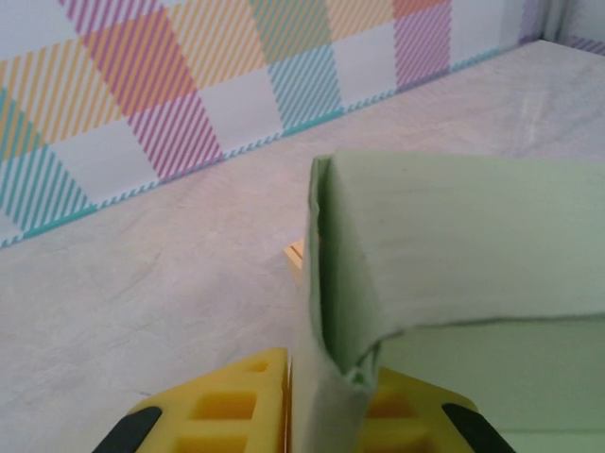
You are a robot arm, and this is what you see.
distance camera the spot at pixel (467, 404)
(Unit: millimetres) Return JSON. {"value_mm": 64}
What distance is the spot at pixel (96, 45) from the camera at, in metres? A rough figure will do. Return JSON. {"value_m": 0.37}
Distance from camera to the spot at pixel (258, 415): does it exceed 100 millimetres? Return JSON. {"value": false}
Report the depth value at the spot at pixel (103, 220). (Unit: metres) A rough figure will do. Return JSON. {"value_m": 0.42}
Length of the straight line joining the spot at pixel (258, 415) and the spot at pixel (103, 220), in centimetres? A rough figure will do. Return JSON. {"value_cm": 42}
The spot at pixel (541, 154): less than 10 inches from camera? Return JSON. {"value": false}
